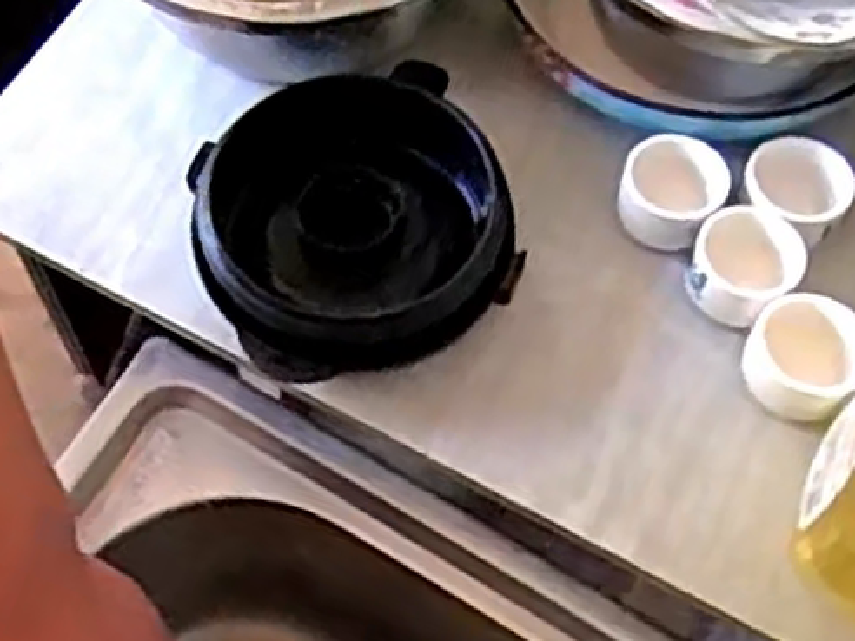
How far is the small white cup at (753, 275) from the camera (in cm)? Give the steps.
Edge pixels: (771, 214), (716, 323)
Real size ~ 5.2 cm
Size in pixels = sqrt((771 - 716)**2 + (323 - 214)**2) = 122 px
Focal length ~ 1210 px
Distance from the camera = focal length * real size / size in pixels = 1210 * 5.2 / 122 = 51.6 cm
